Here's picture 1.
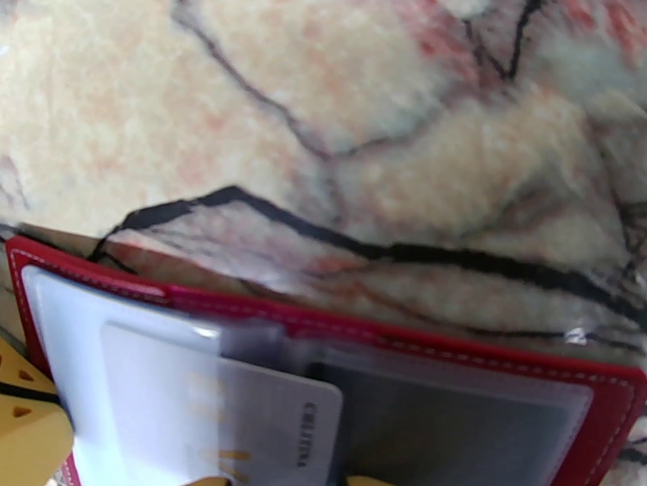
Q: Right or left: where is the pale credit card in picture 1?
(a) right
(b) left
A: b
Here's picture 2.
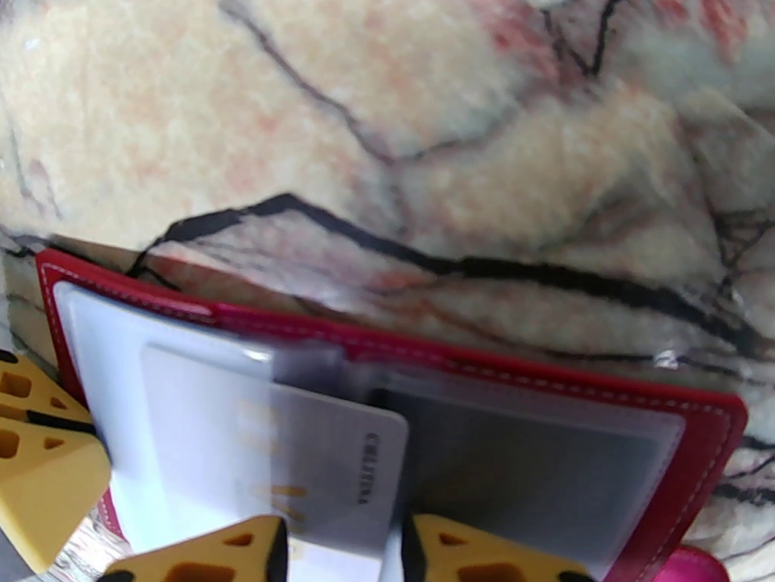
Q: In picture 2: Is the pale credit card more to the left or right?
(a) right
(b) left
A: b
